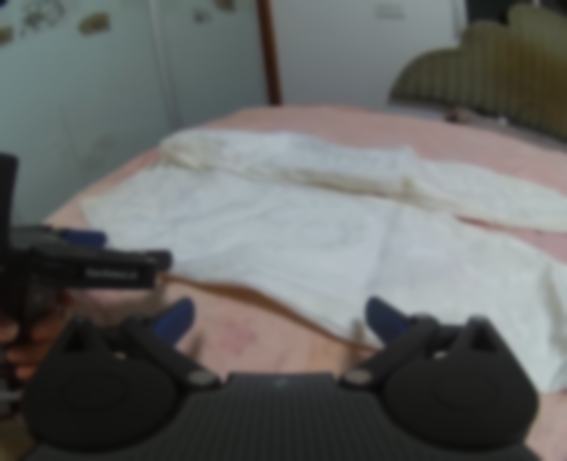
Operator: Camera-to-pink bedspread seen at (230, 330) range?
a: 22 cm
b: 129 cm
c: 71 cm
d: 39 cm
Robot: a: 22 cm
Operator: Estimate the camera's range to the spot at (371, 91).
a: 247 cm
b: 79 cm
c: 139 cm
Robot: c: 139 cm
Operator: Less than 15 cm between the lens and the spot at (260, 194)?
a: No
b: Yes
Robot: a: No
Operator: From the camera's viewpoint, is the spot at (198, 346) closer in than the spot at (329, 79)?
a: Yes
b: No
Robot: a: Yes
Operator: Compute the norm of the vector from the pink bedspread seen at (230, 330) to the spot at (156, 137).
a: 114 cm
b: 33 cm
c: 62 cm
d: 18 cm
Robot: a: 114 cm
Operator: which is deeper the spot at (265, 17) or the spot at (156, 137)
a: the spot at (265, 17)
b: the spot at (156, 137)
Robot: a: the spot at (265, 17)
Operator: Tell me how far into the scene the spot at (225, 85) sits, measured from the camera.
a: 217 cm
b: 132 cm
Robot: b: 132 cm
